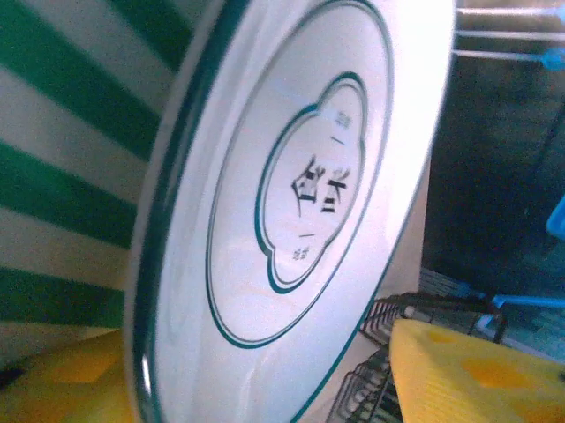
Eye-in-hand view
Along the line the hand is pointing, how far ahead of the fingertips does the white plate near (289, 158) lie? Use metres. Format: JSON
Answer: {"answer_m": 0.031}
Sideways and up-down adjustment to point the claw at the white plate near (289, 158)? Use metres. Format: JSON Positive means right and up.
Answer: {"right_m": 0.000, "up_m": 0.040}
